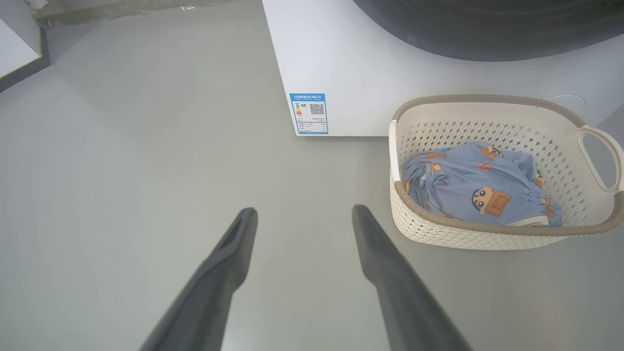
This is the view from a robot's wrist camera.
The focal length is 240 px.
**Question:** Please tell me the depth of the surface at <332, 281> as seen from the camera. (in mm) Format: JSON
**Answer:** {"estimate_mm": 391}

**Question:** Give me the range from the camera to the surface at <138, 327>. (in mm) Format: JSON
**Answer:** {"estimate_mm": 387}

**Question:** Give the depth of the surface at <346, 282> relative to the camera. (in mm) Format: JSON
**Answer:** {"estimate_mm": 386}

